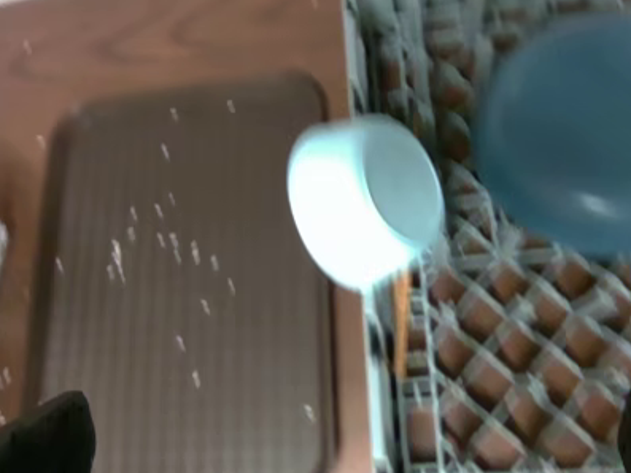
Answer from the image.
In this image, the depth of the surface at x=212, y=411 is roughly 0.469 m.
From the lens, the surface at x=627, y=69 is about 0.353 m away.
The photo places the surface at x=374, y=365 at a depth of 0.353 m.
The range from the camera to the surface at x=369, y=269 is 0.334 m.
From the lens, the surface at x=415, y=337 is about 0.436 m away.
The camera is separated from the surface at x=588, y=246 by 0.357 m.
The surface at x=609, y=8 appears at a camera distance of 0.461 m.
